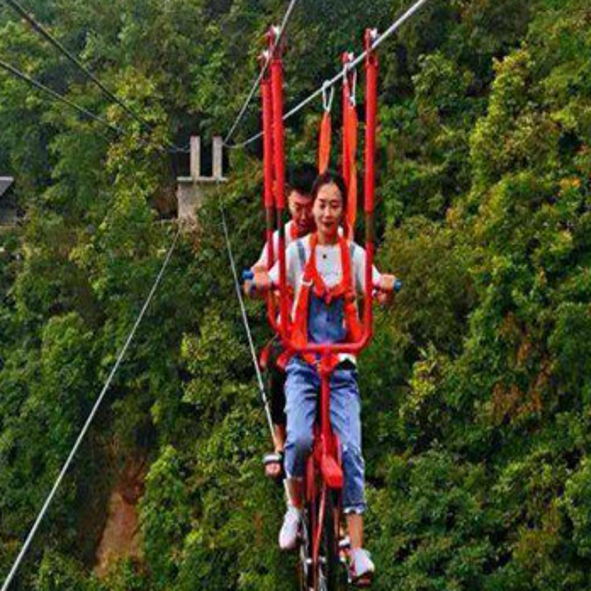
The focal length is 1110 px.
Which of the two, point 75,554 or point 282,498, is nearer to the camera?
point 282,498

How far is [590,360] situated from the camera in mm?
8298

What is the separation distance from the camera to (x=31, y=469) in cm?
1510

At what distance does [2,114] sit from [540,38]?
11.5 m

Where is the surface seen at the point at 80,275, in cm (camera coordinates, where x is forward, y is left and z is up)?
(1583, 306, 29)

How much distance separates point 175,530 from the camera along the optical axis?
12.4 meters

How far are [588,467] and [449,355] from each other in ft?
6.80

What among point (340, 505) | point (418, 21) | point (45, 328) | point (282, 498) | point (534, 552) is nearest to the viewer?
point (340, 505)

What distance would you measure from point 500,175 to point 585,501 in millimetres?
3030

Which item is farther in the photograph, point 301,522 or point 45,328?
point 45,328

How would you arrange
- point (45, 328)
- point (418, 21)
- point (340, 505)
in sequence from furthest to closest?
point (45, 328) > point (418, 21) > point (340, 505)

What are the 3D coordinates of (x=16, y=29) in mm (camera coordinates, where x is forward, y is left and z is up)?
(19245, 4914, 4677)

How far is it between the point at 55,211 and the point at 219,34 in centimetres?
420

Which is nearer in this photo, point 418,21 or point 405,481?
point 405,481

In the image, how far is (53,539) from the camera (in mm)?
14460

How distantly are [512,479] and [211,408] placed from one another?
16.8ft

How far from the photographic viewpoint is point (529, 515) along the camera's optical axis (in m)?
8.22

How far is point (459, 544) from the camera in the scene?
821 centimetres

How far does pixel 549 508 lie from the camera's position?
26.5ft

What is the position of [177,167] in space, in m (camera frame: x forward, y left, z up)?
(16.52, 1.77, 1.93)

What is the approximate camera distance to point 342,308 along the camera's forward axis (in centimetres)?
400

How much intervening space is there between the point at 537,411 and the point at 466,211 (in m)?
2.28

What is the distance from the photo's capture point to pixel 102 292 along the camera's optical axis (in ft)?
46.4
